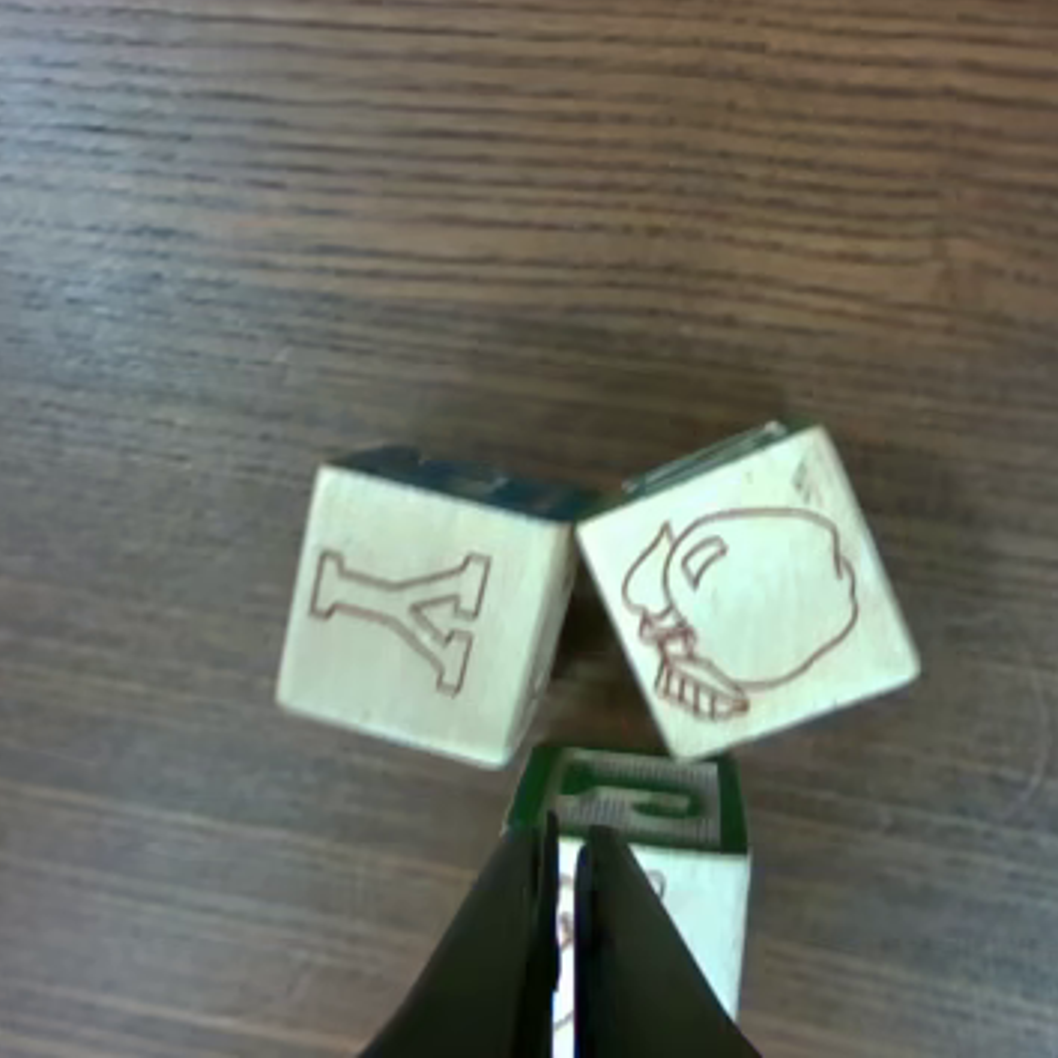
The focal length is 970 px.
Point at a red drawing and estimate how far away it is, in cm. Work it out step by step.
Pixel: (736, 590)
Edge pixels: (644, 641), (850, 568)
Size in the image = sqrt((850 - 644)^2 + (641 - 568)^2) = 219 px
Physical size: about 2.4 cm
Distance = focal length * physical size / size in the image = 970 * 2.4 / 219 = 10.6 cm
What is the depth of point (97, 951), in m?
0.160
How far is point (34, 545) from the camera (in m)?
0.149
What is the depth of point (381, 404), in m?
0.138
